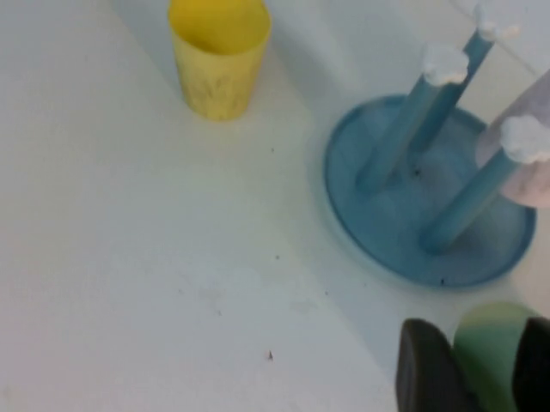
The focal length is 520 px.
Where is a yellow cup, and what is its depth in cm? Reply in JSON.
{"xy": [220, 36], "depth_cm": 44.9}
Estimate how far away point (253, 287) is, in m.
0.40
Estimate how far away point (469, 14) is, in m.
0.57
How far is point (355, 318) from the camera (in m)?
0.40
